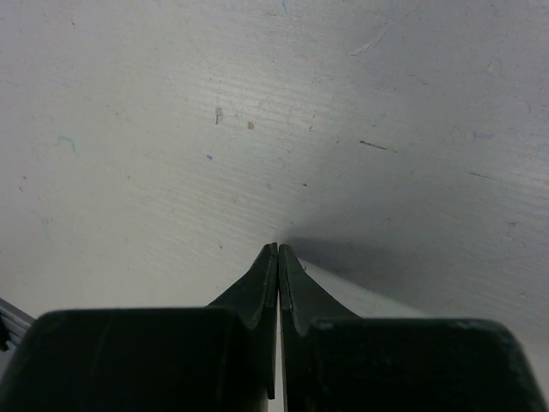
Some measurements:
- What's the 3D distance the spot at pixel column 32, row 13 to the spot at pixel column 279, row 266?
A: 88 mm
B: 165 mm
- B
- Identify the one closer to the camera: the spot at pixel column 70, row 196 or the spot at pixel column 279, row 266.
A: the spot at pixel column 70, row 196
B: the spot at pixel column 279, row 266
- B
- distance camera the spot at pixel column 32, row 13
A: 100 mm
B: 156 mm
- B
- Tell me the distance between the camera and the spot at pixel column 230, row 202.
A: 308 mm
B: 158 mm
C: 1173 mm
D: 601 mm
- B
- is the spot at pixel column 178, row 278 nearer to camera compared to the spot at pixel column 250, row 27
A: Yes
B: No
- B
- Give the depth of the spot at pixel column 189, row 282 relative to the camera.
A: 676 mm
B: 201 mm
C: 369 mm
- B
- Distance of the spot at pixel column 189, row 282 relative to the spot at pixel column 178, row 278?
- 8 mm.
